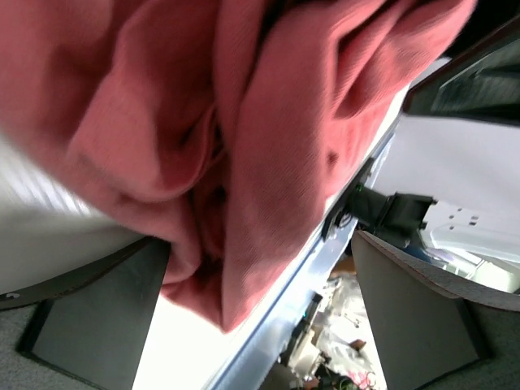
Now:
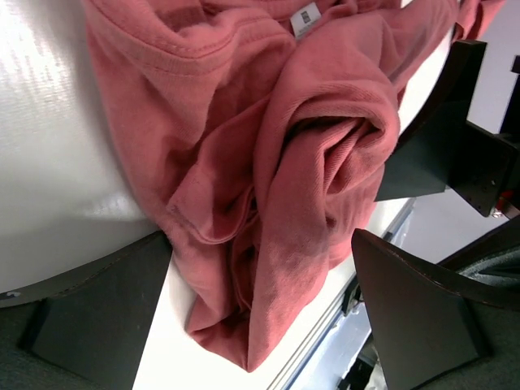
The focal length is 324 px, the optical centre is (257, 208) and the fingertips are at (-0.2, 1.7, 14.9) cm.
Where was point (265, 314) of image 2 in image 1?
[241, 279]
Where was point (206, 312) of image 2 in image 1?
[176, 264]
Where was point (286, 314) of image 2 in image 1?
[268, 277]
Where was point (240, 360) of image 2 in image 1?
[215, 318]
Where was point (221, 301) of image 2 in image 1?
[190, 254]
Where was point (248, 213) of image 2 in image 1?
[212, 145]
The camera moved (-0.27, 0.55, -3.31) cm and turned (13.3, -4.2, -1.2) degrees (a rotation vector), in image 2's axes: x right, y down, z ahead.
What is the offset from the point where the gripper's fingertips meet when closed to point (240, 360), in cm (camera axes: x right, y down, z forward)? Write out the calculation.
Same point in image 1: (215, 318)
Lens distortion: small
With the camera's turn undone = (215, 318) rotated by (-13.3, 4.2, 1.2) degrees = (232, 409)
Shift in y = 409 - 360 = 49 px
Pixels from centre = 409 - 208 = 201 px
Depth = (focal length * move down - pixels from centre * move ahead) / shift = (324 * 0.55 - 201 * (-3.31)) / 49 = (178.2 - (-665.31)) / 49 = 843.51 / 49 = 17.2 cm
Right of the camera = (x - centre x) * depth / focal length = (240 - 257) * 17.2 / 324 = -0.9 cm
Down from the camera = (y - centre y) * depth / focal length = (360 - 208) * 17.2 / 324 = 8.1 cm
Offset = (right, down, depth) - fingertips = (-0.9, 8.1, 17.2) - (-0.2, 1.7, 14.9) = (-0.7, 6.4, 2.3) cm
Between the fingers? no
